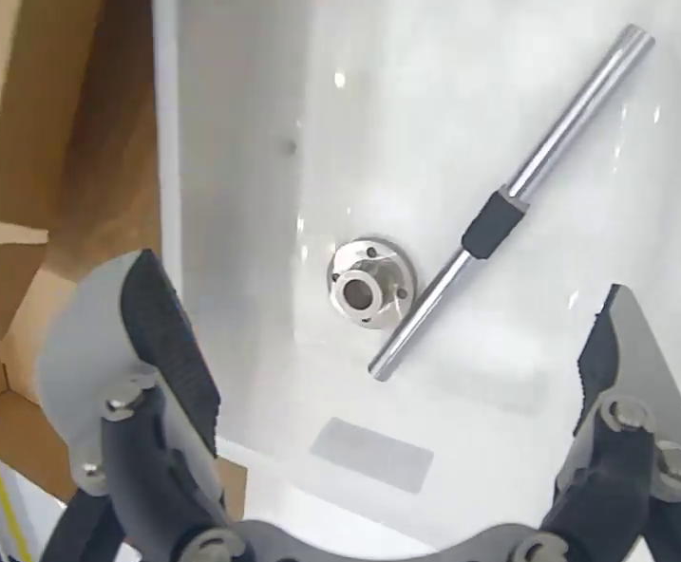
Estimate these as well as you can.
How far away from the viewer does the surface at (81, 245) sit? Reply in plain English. About 26.9 cm from the camera.
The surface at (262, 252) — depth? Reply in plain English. 28.6 cm, roughly.
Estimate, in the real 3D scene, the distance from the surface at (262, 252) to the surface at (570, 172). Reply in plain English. Close to 17.9 cm.
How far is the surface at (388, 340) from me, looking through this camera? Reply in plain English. Its depth is about 28.3 cm.
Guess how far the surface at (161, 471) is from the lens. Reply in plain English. About 7.7 cm.
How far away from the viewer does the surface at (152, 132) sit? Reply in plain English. It's roughly 24.2 cm from the lens.
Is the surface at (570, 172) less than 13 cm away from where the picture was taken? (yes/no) No
